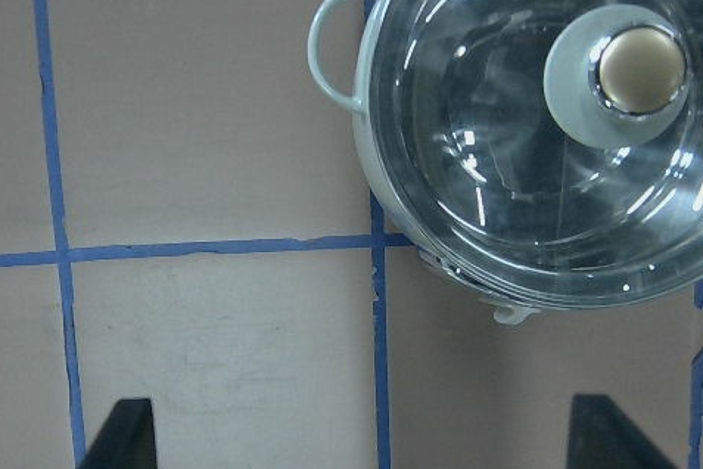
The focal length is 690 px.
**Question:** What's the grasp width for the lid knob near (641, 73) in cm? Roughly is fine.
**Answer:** 4 centimeters

